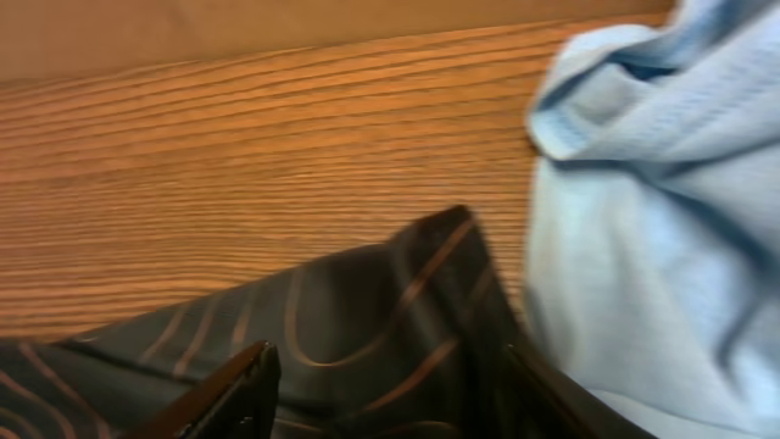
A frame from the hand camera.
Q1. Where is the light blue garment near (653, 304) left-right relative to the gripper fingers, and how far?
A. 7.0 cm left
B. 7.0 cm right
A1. B.

